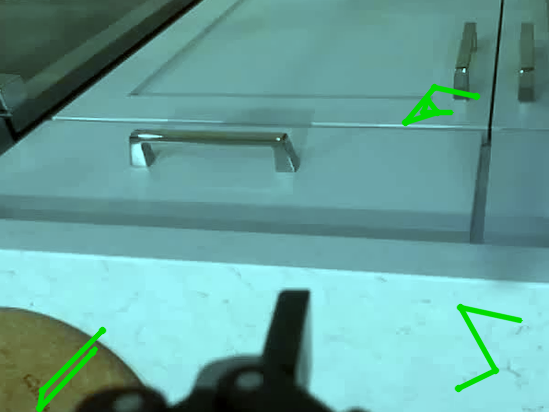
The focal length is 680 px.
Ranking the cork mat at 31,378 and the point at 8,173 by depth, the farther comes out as the point at 8,173.
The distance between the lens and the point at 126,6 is 42 inches.
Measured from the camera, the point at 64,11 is 43 inches away.
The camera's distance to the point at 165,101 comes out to 29 inches.
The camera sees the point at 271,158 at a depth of 23 inches.
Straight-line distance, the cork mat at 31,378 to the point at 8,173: 8 inches.
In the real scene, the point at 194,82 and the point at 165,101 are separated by 2 inches, point to point.
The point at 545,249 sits 15 inches from the camera.
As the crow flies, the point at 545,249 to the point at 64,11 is 36 inches.
